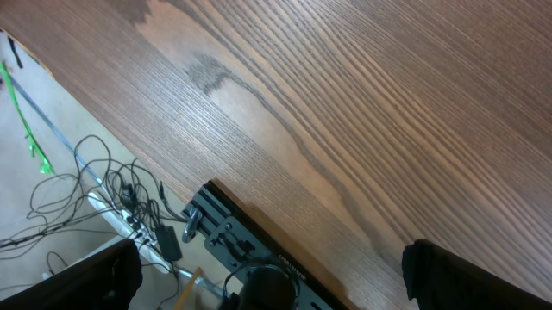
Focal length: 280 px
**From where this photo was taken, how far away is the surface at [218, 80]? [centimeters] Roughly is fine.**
Roughly 32cm.

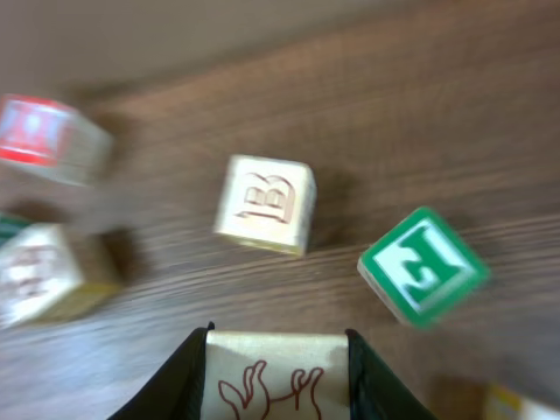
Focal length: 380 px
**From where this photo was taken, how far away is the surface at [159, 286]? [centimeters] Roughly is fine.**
Roughly 17cm.

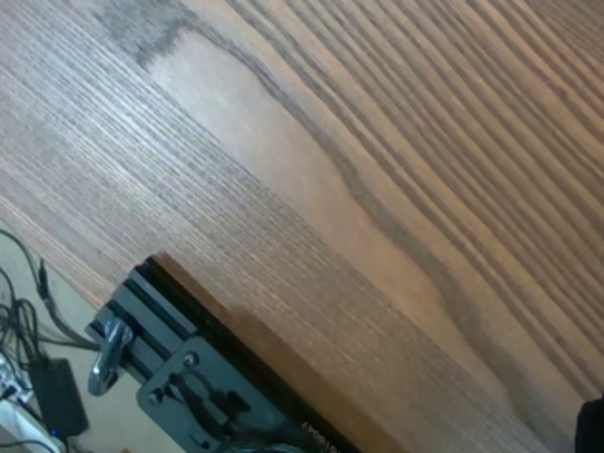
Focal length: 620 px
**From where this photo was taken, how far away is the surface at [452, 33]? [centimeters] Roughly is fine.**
Roughly 28cm.

